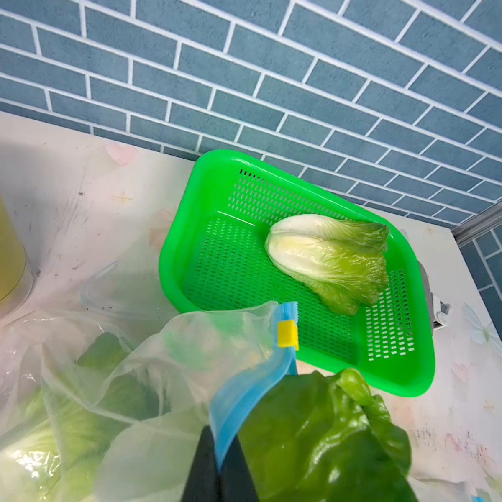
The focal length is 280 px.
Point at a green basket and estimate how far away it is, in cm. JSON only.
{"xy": [220, 272], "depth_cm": 43.5}
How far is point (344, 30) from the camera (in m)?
0.37
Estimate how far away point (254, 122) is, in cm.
47.4
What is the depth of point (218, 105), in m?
0.45
